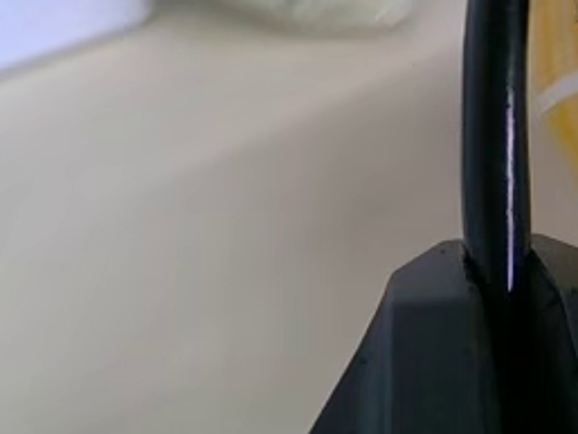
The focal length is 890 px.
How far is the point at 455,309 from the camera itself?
0.074m

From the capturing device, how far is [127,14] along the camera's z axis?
402 millimetres

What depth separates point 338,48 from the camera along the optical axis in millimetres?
377

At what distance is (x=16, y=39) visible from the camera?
1.243 ft

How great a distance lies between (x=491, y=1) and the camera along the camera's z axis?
0.098 m

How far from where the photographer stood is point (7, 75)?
0.383 meters

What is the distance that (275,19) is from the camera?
39.0cm

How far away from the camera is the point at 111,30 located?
401mm

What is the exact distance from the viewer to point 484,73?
94 millimetres
